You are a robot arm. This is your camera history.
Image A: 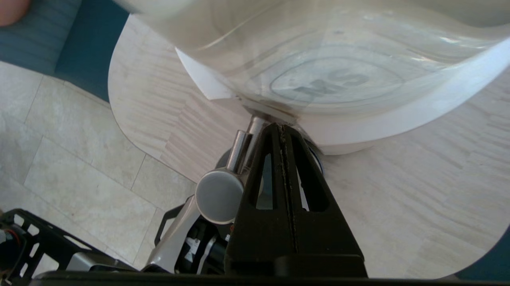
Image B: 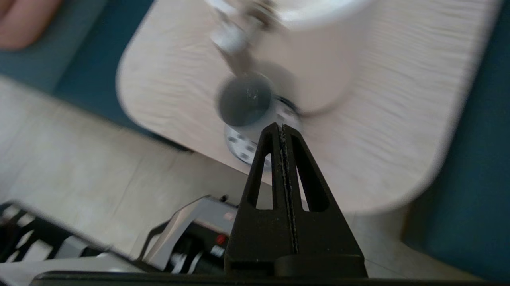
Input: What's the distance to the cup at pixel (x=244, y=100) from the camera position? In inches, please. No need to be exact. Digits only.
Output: 12
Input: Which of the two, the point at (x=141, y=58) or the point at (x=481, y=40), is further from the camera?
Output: point at (x=141, y=58)
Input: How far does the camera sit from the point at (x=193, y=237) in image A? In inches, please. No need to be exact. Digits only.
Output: 39
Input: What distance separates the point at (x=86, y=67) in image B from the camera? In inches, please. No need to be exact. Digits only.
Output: 40
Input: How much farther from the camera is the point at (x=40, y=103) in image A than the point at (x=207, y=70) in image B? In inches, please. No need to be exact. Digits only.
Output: 40
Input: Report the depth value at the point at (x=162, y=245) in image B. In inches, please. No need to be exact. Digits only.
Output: 38
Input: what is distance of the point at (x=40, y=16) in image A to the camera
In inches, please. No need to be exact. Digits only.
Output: 34
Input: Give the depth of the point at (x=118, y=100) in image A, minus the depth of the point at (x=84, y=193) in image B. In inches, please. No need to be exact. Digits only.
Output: -36
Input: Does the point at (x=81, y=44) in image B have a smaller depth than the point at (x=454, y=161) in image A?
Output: No
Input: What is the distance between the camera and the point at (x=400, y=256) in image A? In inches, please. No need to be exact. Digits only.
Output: 13
